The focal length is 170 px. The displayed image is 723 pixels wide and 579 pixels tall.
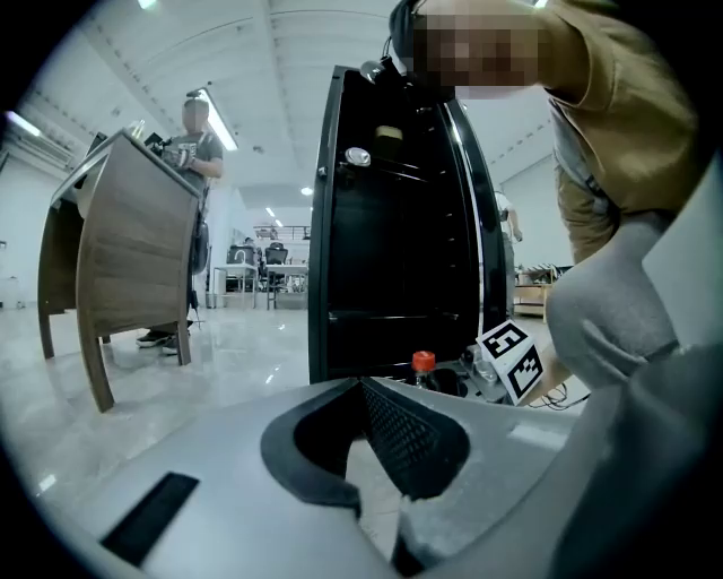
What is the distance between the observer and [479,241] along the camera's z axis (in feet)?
1.142

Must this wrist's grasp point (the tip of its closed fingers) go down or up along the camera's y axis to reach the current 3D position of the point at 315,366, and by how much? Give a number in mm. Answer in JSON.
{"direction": "down", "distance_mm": 81}

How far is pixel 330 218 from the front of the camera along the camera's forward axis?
0.285 m

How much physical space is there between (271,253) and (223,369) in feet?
11.358

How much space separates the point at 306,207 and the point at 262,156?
4.701ft

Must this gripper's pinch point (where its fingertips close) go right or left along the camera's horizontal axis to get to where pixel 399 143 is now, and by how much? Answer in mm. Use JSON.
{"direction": "right", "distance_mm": 142}

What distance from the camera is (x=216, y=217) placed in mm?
2777

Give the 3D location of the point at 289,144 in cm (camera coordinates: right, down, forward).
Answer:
(-122.9, -256.6, 234.1)

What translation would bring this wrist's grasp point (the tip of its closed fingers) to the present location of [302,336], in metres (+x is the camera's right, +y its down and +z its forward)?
(-0.447, 0.311, 1.133)

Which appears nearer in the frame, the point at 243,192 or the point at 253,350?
the point at 253,350

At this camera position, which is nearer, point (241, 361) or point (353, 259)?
point (353, 259)

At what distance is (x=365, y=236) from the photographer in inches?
23.06

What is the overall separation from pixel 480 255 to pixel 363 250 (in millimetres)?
368

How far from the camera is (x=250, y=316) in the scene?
6.795 feet

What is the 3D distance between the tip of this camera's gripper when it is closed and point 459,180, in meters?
0.491

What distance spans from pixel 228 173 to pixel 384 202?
14.303 feet

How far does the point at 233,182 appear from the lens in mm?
3027

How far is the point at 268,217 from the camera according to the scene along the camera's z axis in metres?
3.557

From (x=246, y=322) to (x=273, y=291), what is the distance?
1522mm

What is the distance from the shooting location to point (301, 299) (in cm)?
323.9

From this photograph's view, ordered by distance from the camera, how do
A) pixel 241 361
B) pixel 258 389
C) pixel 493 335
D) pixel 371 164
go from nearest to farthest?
pixel 493 335 → pixel 371 164 → pixel 258 389 → pixel 241 361

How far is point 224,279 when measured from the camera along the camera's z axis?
2.938 m

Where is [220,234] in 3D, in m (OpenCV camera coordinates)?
(-2.799, -1.103, 2.795)

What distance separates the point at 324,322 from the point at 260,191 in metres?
4.602

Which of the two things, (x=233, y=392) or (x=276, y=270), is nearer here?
(x=233, y=392)

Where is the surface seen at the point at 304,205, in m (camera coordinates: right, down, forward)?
(-1.262, -1.932, 3.581)

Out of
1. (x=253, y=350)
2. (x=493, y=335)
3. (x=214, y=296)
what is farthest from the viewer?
(x=214, y=296)
